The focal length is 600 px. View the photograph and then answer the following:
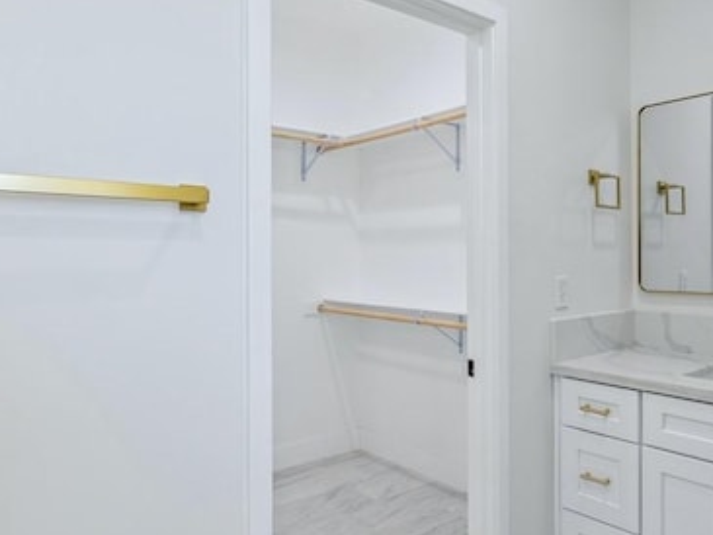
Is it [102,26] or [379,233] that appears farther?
[379,233]

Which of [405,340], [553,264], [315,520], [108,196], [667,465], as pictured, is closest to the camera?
[108,196]

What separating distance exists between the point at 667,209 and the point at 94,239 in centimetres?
196

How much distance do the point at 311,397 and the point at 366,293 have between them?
2.24 ft

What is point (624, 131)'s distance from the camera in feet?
7.43

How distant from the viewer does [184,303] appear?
1289 mm

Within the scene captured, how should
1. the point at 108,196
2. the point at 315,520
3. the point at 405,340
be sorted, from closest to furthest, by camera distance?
the point at 108,196, the point at 315,520, the point at 405,340

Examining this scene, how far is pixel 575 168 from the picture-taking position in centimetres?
207

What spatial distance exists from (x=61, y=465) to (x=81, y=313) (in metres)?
0.28

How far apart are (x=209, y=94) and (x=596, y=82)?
4.98 ft

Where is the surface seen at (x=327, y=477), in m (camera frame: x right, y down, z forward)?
(-0.14, 1.15, 3.36)

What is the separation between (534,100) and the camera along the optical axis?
193cm

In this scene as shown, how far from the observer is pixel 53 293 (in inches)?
45.6

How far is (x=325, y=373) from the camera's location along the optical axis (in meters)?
3.64

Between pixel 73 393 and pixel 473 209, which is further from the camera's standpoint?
pixel 473 209

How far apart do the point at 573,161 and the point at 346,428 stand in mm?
2292

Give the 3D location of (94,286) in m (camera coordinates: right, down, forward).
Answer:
(-0.48, 0.03, 1.20)

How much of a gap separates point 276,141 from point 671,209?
2127 mm

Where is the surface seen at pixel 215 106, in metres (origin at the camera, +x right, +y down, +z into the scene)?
(-0.29, -0.34, 1.31)

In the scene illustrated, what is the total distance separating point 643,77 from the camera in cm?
225

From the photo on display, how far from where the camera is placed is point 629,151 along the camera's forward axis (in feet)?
7.46

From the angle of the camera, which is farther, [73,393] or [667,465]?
[667,465]

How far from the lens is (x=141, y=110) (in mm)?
1237
